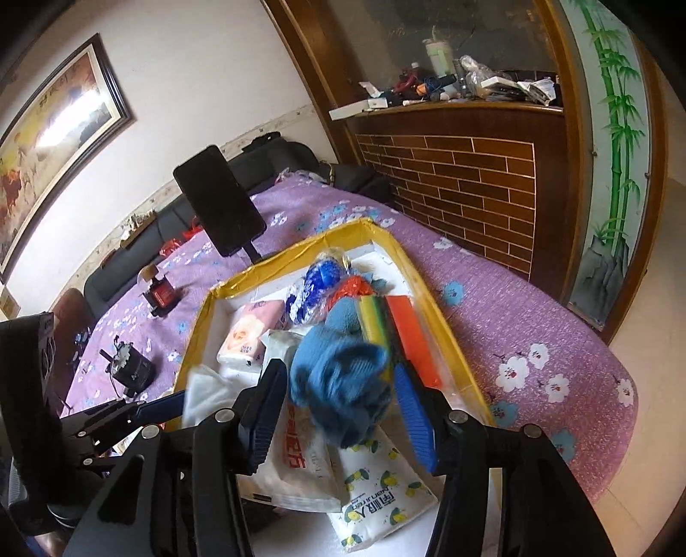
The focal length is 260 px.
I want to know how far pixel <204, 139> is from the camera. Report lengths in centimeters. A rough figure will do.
Approximately 135 cm.
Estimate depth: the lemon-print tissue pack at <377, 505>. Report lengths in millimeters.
Somewhere near 100 mm.
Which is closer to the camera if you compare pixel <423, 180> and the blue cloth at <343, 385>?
Pretty sure it's the blue cloth at <343, 385>.
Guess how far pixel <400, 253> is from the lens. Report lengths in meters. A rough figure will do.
0.22 m or so.
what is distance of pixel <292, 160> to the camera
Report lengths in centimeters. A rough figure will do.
Roughly 144 cm from the viewpoint.
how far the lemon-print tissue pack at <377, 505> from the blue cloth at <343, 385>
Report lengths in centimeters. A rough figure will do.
Somewhere around 7 cm.
